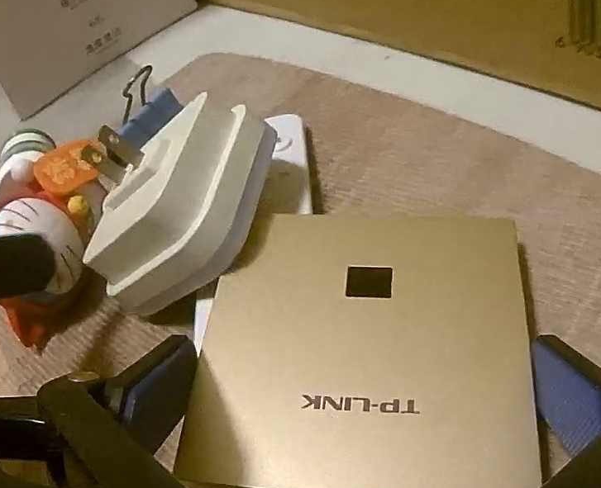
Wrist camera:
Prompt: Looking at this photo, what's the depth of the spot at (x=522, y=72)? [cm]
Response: 22.9 centimeters

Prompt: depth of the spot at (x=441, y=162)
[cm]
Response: 22.0 centimeters

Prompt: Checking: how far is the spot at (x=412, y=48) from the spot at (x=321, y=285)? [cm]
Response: 15.6 centimeters

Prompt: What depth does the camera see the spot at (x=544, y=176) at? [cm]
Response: 20.2 centimeters

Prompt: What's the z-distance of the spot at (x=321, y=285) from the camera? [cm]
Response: 15.3 centimeters

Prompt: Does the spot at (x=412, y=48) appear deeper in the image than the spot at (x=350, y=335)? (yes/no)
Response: yes

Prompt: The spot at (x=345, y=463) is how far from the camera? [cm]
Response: 12.0 centimeters

